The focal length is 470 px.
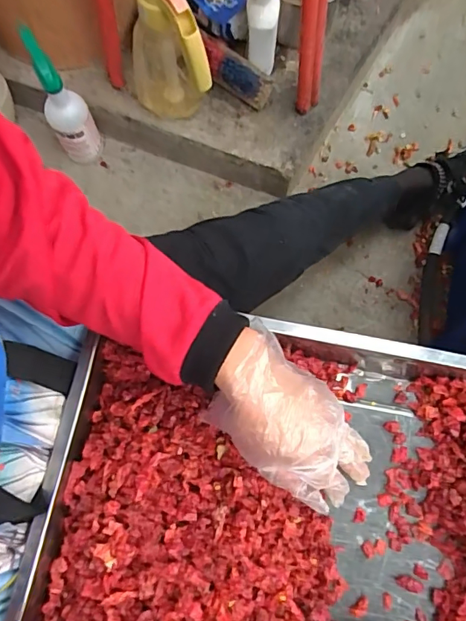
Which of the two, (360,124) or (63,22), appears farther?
(360,124)

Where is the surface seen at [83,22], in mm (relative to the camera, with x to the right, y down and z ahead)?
(-245, -473, 808)

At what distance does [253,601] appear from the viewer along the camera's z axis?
39.4 centimetres

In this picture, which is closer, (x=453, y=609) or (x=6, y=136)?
(x=6, y=136)

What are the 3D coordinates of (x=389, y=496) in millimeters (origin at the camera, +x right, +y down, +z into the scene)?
(148, 176, 438)

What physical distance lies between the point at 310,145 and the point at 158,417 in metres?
0.626

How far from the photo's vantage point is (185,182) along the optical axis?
930mm

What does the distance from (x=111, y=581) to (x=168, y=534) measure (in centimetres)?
5.7

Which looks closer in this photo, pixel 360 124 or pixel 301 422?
pixel 301 422

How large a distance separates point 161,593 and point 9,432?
179 mm

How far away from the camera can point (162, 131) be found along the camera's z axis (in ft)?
2.911

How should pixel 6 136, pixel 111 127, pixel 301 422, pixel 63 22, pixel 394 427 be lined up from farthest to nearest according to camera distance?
pixel 111 127
pixel 63 22
pixel 394 427
pixel 301 422
pixel 6 136

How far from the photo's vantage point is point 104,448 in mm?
414

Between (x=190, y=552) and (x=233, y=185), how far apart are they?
0.688m

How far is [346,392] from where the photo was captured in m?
0.465

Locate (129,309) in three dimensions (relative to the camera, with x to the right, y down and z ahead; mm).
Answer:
(-77, 0, 357)

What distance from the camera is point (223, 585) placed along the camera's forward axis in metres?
0.382

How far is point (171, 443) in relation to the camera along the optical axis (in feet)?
1.360

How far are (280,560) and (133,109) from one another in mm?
791

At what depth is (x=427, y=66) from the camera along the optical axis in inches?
39.04

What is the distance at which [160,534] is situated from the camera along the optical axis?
39.7cm

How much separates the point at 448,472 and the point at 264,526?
181 millimetres

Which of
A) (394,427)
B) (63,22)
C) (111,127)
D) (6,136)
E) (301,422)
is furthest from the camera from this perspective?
(111,127)
